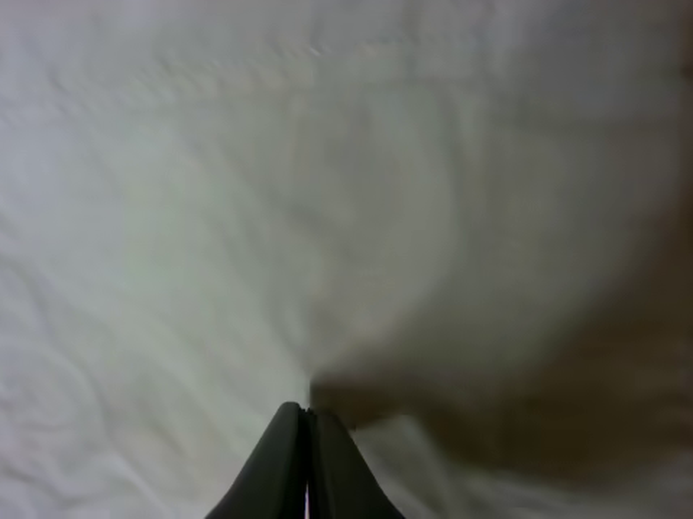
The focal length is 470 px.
- Taking the point at (349, 480) as the reference, how far behind it is the point at (601, 347) in depth?
- 0.033 m farther.
- Check whether the distance from the camera to the point at (424, 31) exceeds 0.065 m. Reply YES or NO.
- YES
- please estimate depth for the point at (460, 459)
- Close to 0.096 m.
- depth of the point at (648, 81)
- About 0.078 m.
- please estimate depth for the point at (689, 417)
- It's roughly 0.092 m from the lens.
